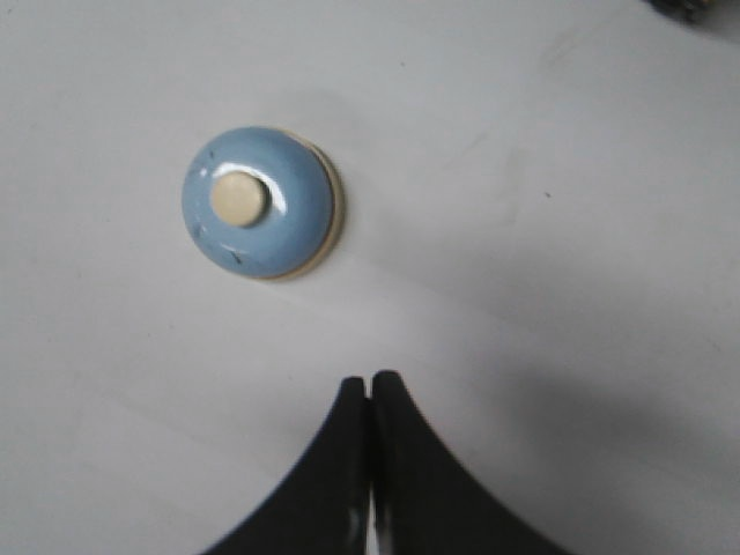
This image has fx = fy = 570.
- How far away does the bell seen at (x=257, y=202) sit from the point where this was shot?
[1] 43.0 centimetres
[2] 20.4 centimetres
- 2
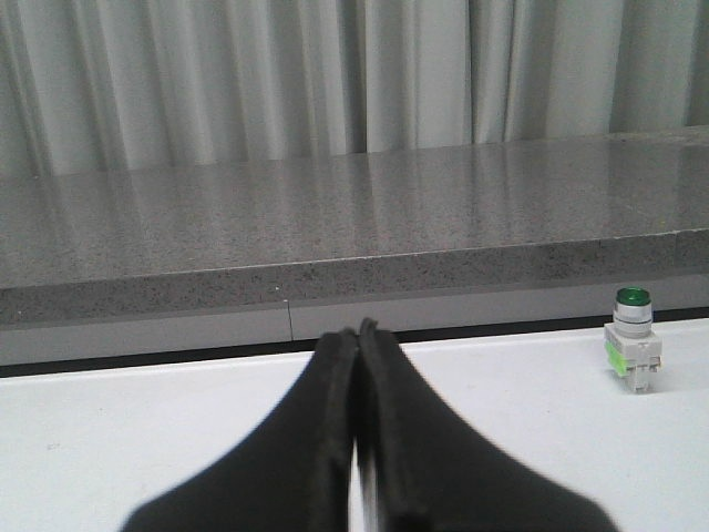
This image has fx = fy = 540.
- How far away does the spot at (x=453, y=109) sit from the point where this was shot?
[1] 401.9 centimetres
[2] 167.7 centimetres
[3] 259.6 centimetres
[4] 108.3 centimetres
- 4
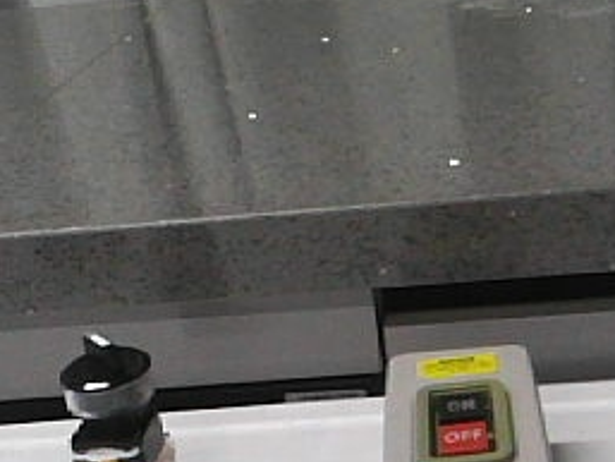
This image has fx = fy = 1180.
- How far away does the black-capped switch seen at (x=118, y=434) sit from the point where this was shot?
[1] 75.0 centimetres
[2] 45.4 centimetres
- 2
